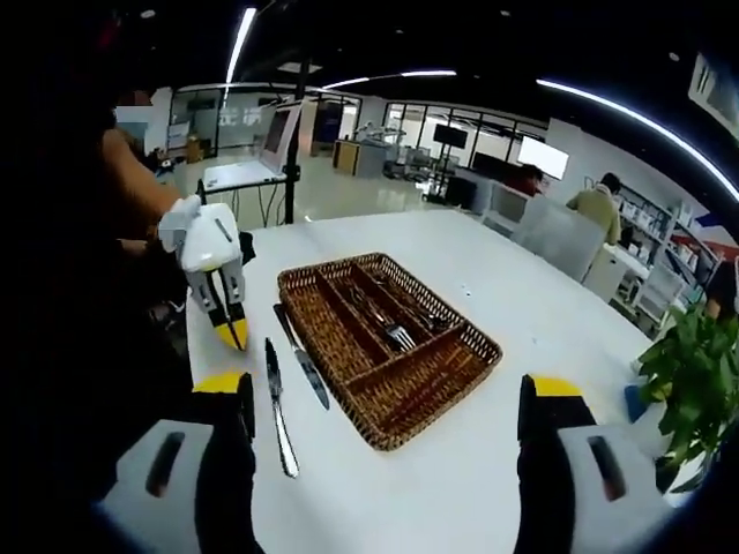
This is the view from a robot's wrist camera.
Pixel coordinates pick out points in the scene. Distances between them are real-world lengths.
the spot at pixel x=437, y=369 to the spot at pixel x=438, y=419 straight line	3 inches
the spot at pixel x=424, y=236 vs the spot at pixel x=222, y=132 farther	The spot at pixel x=222, y=132
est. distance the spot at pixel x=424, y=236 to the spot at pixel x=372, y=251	10 inches
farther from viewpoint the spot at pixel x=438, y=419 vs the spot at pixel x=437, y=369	The spot at pixel x=437, y=369
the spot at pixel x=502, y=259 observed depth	32 inches
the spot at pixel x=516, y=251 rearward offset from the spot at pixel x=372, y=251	9 inches
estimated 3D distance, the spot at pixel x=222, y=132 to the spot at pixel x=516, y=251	270 inches
